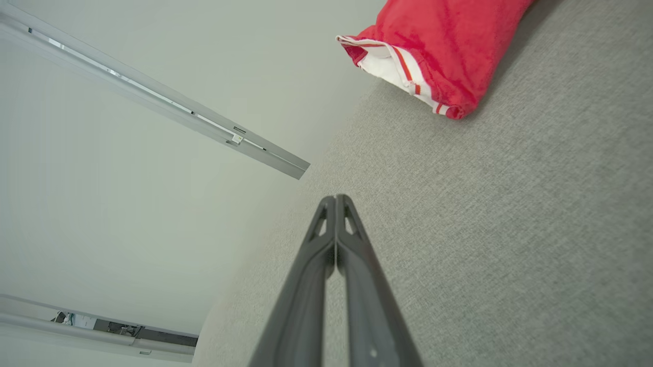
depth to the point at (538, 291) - 11.5 centimetres
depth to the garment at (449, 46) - 17.9 centimetres
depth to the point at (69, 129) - 63.5 centimetres
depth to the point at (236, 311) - 47.9 centimetres
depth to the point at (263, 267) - 43.7 centimetres
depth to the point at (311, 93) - 70.2 centimetres
